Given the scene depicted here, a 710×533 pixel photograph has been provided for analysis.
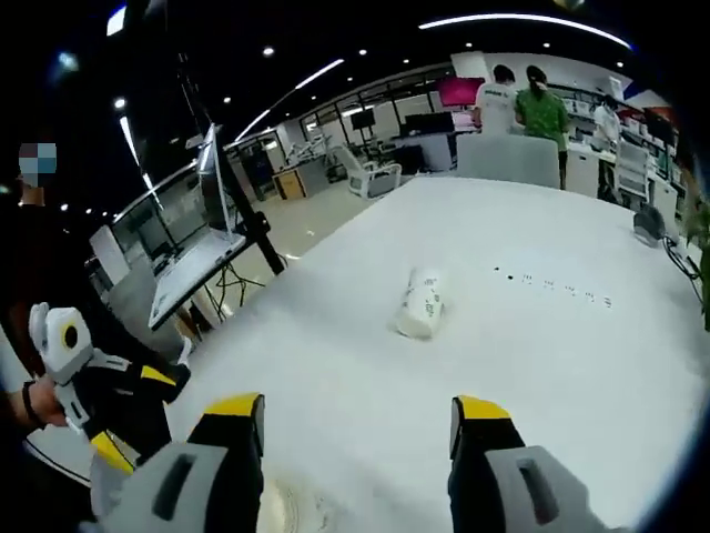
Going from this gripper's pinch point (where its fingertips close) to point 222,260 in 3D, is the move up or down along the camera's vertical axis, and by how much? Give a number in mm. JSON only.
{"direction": "up", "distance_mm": 101}

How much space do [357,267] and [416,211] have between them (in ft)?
0.975

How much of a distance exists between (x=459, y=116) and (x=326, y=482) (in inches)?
118.65

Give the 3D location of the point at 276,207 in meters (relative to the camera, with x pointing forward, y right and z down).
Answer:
(4.866, -1.788, -1.746)

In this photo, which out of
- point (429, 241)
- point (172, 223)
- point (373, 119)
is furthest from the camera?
point (172, 223)

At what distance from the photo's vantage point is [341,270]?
0.516 metres

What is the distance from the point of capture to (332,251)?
1.989 feet

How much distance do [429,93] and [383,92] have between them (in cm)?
109.4

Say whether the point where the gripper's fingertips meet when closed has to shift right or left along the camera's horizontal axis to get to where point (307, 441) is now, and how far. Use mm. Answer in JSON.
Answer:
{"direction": "left", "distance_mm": 70}

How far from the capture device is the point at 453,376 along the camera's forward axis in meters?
0.251

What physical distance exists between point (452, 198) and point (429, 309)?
0.554 meters

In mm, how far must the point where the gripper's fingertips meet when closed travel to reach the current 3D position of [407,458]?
147

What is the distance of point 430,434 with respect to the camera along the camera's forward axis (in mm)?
204

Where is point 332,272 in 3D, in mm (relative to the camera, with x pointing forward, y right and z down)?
(521, -53, -26)

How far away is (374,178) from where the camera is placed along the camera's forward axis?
6.125 feet

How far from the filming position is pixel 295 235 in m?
2.933

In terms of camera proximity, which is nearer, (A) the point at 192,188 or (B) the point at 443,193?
(B) the point at 443,193

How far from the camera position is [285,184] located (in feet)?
15.178

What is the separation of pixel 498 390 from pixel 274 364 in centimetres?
33.0

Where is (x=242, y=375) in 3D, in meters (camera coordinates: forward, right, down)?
(0.350, -0.198, 0.160)

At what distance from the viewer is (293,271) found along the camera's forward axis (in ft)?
1.927

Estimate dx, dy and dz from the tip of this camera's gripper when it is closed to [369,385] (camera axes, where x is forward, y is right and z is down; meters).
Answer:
(0.150, 0.007, 0.074)

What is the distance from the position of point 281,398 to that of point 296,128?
6640mm

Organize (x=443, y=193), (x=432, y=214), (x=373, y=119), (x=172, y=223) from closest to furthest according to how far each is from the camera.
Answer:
(x=432, y=214)
(x=443, y=193)
(x=373, y=119)
(x=172, y=223)

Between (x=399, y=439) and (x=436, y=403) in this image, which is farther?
(x=436, y=403)

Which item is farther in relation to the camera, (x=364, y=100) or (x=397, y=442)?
(x=364, y=100)

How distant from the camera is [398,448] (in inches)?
7.98
